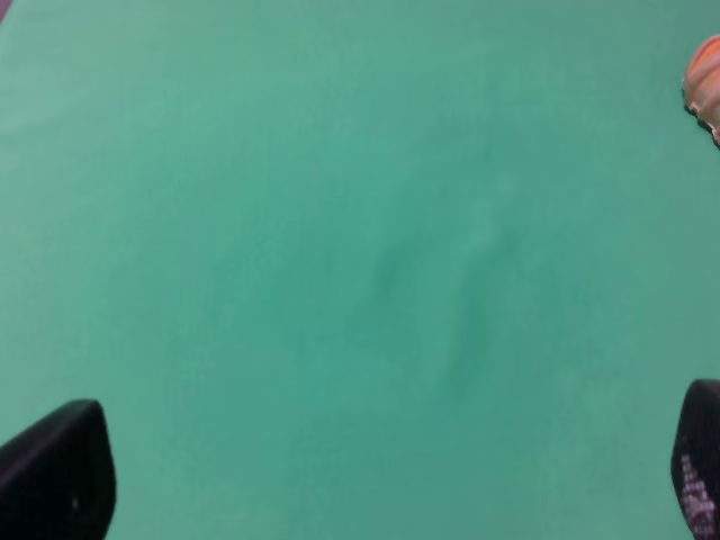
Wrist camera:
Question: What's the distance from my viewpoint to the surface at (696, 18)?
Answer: 50.4 cm.

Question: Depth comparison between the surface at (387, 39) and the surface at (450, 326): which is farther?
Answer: The surface at (387, 39).

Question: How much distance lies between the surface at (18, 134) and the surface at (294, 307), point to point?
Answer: 19.8 cm.

